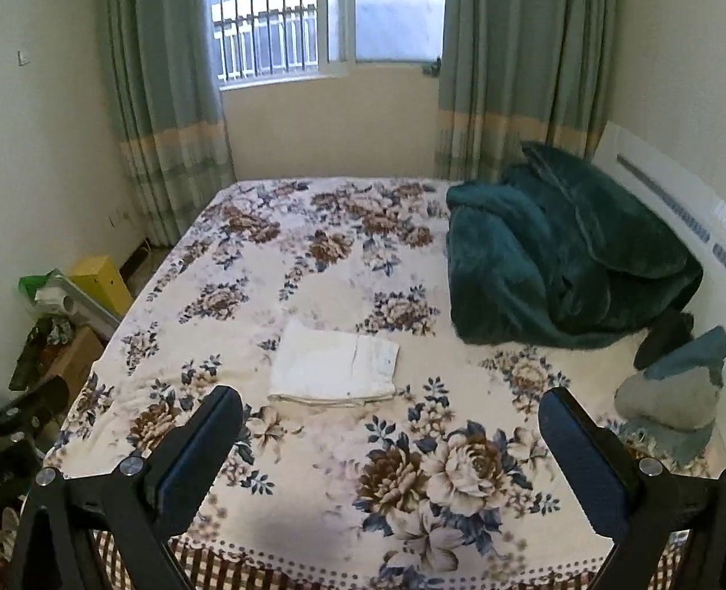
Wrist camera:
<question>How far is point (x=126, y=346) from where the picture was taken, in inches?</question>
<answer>~38.7 in</answer>
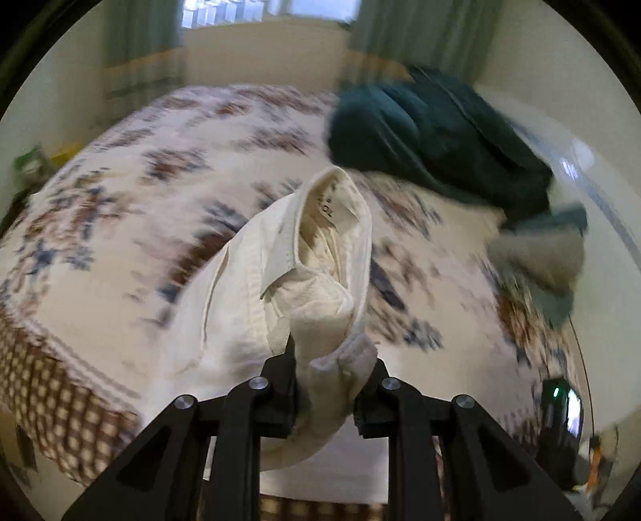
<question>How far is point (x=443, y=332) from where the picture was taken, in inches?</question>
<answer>~12.9 in</answer>
